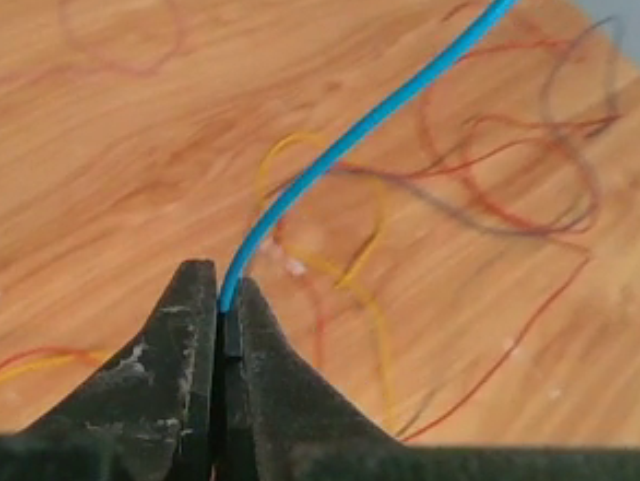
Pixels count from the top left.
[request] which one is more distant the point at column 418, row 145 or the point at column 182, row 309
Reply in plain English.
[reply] It would be the point at column 418, row 145.
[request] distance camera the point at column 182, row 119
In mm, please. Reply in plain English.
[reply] Its depth is about 480 millimeters.
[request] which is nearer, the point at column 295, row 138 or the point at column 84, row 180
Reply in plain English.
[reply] Going with the point at column 84, row 180.
